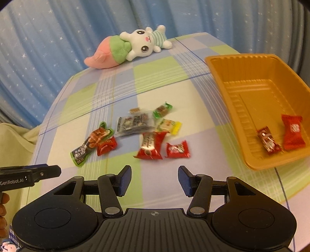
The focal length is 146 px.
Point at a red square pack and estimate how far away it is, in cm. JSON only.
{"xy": [177, 149], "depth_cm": 23.1}
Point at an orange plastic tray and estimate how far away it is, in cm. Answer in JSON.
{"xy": [219, 77], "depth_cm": 23.2}
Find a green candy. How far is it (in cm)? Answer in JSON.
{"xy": [162, 110], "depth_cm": 29.6}
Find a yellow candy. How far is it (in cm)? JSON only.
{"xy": [169, 126], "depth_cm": 26.9}
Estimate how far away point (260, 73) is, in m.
0.272
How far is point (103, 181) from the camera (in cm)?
8.4
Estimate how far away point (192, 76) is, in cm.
35.9
